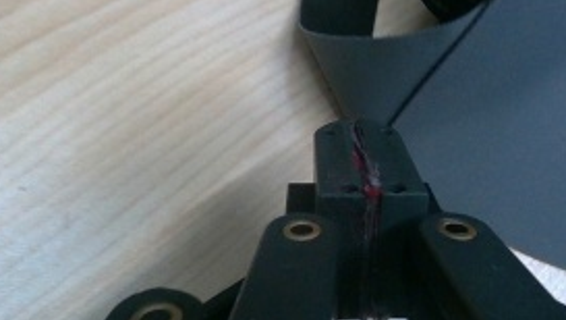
1. How far is point (355, 111) from me, looking through this camera, in cm? Format: JSON
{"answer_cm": 13.2}
2. I'd like the distance from the camera to point (266, 208). I need it in cm. Format: JSON
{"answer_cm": 13.0}
3. Could you check which is nearer to the camera, point (403, 7) or point (384, 192)? Format: JSON
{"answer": "point (384, 192)"}
4. Need to know if point (540, 302) is further from the camera than point (173, 171). Format: JSON
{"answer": false}
5. Range to point (394, 233), in cm? Format: JSON
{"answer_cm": 8.1}
6. What's the as-the-crow-flies distance from point (173, 171) to point (540, 302), in cm? Format: JSON
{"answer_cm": 9.9}
7. Compute the norm of the vector from point (355, 111) to point (403, 7). I need it in cm. Format: JSON
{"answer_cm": 7.0}
